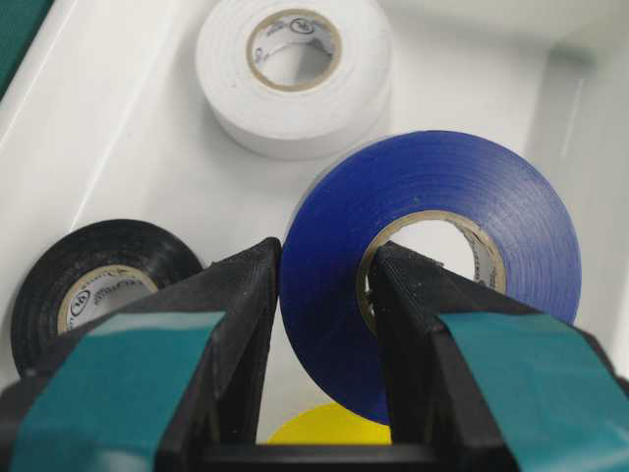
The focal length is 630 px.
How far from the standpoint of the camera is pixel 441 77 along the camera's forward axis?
0.255 meters

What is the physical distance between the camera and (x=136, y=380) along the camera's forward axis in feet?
0.298

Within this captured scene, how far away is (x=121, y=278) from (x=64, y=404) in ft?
0.469

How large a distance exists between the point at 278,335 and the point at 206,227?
0.165ft

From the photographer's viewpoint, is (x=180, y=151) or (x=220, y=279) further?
(x=180, y=151)

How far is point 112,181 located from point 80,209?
0.055 ft

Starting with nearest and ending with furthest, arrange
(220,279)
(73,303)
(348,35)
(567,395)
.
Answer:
(567,395) → (220,279) → (73,303) → (348,35)

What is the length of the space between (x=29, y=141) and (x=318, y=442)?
0.497ft

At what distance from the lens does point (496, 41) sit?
0.844 feet

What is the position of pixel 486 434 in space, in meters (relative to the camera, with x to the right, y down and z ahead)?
(0.021, 0.024, 0.073)

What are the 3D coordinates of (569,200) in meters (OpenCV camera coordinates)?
(0.100, -0.012, 0.237)

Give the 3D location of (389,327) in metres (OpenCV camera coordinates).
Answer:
(0.017, 0.019, 0.122)

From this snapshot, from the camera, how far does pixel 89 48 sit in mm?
250

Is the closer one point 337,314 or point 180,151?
point 337,314

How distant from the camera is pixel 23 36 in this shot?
252mm

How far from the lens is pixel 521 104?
0.249 metres

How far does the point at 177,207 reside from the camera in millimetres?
245

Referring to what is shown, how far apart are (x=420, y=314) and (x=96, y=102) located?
0.193m

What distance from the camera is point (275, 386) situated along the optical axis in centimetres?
22.3

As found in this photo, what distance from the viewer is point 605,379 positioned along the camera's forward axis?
78 millimetres

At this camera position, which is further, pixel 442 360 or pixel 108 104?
pixel 108 104

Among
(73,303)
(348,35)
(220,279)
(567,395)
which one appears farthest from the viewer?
(348,35)

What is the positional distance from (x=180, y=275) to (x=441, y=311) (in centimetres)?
13.0
